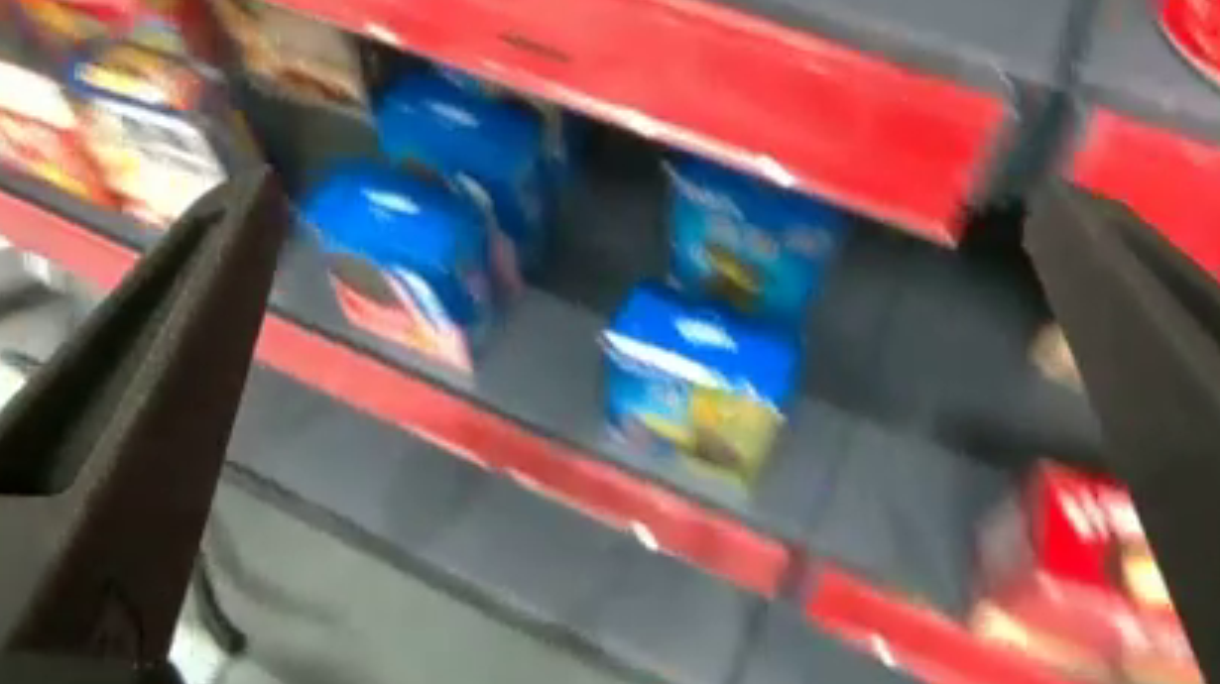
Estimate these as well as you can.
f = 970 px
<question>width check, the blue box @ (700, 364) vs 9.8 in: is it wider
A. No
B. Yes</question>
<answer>A.</answer>
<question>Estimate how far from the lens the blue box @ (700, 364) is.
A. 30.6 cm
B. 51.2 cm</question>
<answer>B.</answer>
